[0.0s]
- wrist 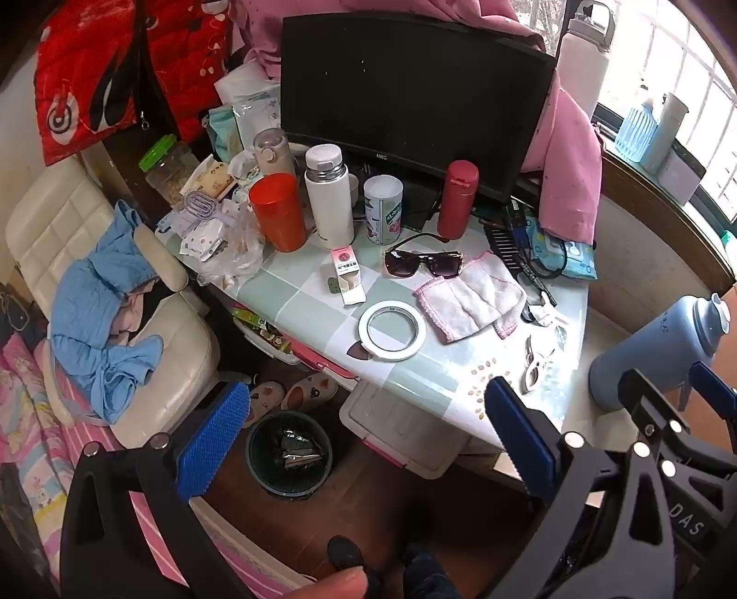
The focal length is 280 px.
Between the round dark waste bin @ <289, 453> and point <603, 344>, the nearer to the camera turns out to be point <603, 344>.
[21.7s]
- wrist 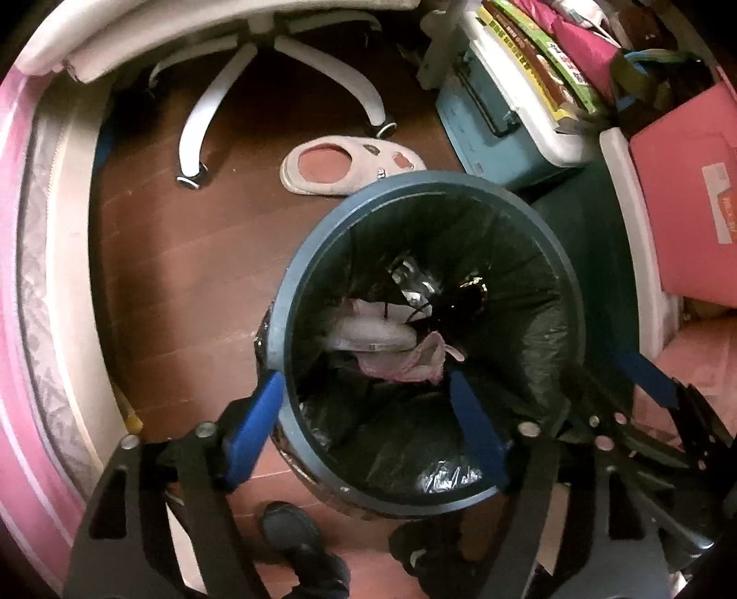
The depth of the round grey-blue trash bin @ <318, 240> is 17.4 centimeters.
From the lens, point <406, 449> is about 21.6 centimeters away.
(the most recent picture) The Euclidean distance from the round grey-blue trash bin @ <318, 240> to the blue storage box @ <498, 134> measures 37.7 centimeters.
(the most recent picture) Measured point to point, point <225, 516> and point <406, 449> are 19.7 centimeters apart.
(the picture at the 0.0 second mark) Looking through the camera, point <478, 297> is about 45.9 centimeters away.
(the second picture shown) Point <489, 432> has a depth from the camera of 8.1 centimeters.
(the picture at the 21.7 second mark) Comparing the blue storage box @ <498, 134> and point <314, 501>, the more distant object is point <314, 501>.
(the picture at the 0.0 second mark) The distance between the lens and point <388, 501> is 89.3 centimeters.
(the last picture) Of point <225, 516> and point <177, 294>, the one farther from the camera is point <177, 294>.
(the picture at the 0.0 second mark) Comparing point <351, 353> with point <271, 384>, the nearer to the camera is point <351, 353>.
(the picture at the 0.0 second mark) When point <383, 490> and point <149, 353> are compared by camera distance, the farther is point <383, 490>.
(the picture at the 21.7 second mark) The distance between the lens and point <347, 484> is 16.8 centimeters.
